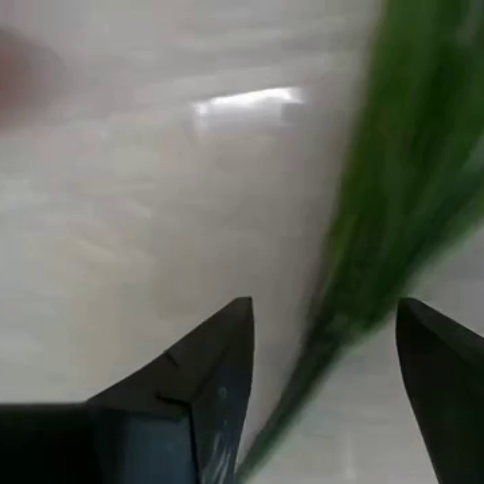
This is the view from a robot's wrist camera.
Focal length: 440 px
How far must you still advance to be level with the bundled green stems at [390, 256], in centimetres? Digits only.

1.3

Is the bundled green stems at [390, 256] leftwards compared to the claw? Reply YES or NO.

NO

